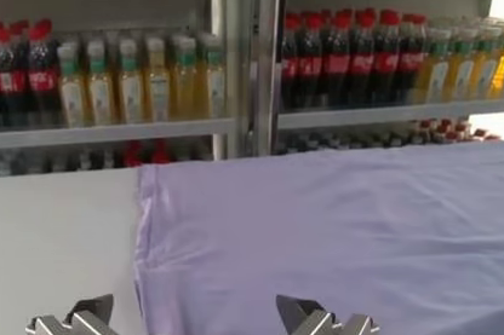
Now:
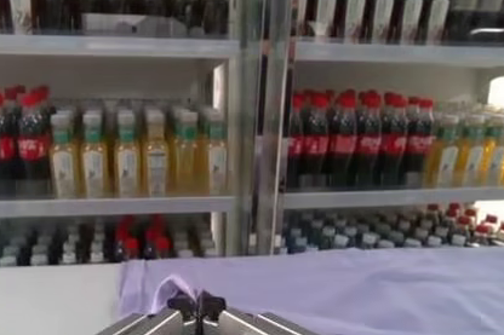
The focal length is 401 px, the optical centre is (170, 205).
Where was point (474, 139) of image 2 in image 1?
[465, 54]
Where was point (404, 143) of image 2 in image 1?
[395, 60]
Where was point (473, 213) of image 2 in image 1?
[462, 128]
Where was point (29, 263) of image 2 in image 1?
hidden
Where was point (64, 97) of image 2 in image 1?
[67, 30]
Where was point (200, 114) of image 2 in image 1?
[198, 40]
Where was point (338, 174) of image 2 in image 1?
[332, 94]
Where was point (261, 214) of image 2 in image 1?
[258, 136]
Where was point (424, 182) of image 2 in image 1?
[415, 98]
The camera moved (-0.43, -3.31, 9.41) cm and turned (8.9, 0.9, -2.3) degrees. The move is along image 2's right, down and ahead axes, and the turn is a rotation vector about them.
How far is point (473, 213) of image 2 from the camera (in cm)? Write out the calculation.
Match in image 1: (462, 128)
Lens distortion: small
Without the rotation = (462, 128) rotated by (-8.9, -0.9, 2.3) degrees = (450, 203)
Shift in x = 450 - 473 = -23 px
Pixels from centre = 450 - 170 = 280 px
Depth = (focal length * move right - pixels from centre * move ahead) / shift = (401 * (-0.43) - 280 * 9.41) / (-23) = (-172.43 - 2634.8) / (-23) = -2807.23 / (-23) = 122.1 cm
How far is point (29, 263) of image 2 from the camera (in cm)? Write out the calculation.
Match in image 1: hidden, so can't triangulate
Depth: about 102.1 cm
